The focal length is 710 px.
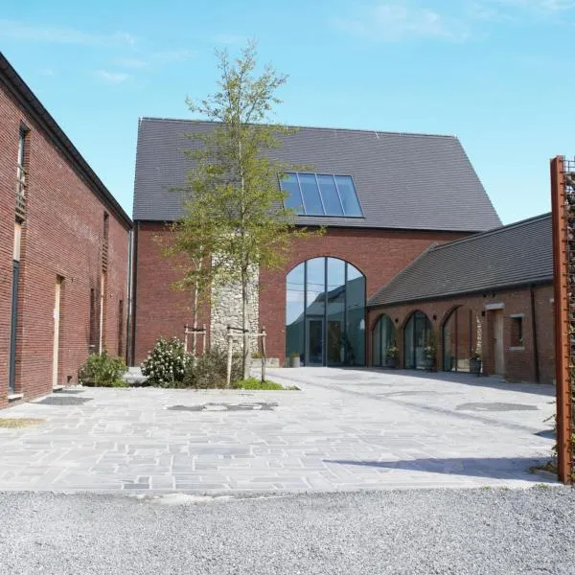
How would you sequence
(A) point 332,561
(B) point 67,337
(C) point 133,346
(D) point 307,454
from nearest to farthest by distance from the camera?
(A) point 332,561 < (D) point 307,454 < (B) point 67,337 < (C) point 133,346

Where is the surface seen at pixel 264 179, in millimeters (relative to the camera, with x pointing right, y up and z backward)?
(-530, 2536, -16656)

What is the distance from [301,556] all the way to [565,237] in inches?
136

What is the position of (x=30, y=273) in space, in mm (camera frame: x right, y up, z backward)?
(-4412, 238, -12141)

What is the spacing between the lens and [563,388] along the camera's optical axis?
5605mm

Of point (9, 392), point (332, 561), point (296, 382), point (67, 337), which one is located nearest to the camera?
point (332, 561)

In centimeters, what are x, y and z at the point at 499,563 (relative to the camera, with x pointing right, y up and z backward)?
(111, -145, -371)

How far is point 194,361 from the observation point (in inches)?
642

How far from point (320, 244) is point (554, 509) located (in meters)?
24.6

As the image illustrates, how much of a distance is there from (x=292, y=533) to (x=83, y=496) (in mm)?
1775

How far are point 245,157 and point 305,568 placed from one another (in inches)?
540

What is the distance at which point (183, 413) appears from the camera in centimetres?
1077

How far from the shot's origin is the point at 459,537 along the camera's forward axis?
13.6 ft

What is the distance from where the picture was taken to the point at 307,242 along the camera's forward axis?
95.9 feet

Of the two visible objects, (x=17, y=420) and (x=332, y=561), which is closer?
(x=332, y=561)

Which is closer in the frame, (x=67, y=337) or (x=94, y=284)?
(x=67, y=337)

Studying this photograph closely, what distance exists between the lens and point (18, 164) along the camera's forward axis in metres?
11.8

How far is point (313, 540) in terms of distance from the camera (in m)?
4.09

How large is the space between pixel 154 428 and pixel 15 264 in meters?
4.46

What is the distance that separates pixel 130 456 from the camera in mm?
6910

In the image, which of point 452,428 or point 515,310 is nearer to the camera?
point 452,428

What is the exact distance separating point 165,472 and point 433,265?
22.0 meters

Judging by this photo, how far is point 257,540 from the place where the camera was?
13.4 ft
